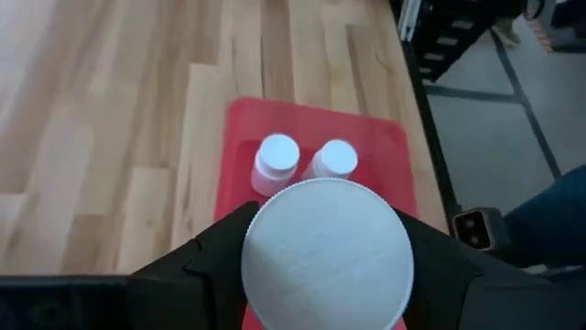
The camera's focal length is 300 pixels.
Of the white cap located at column 328, row 255 and the white bottle located at column 277, row 154, the more distant from the viewpoint is the white bottle.
The white cap located at column 328, row 255 and the white bottle located at column 277, row 154 are 0.19 m apart.
Edge to edge, the white bottle located at column 277, row 154 spans 0.04 m.
